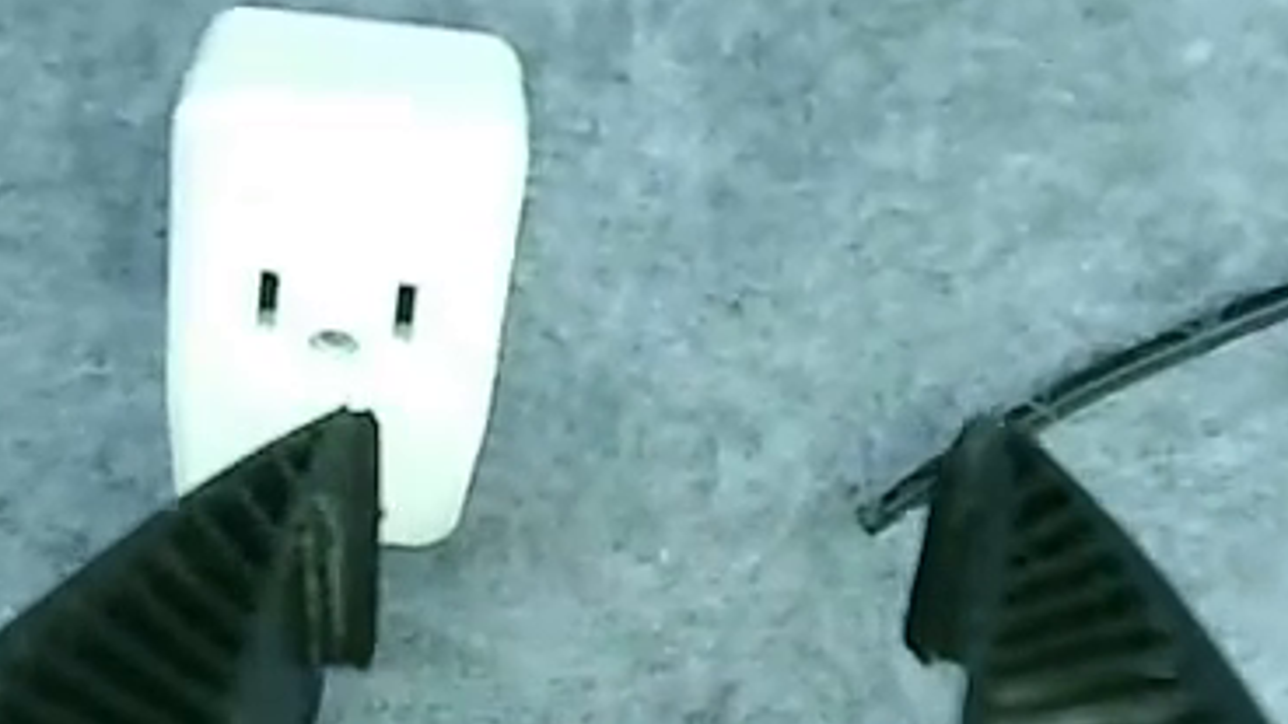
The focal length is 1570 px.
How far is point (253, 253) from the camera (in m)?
0.134
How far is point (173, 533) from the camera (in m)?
0.107
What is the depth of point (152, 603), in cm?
10.1
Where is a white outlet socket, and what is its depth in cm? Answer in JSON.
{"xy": [348, 253], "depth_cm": 13.4}
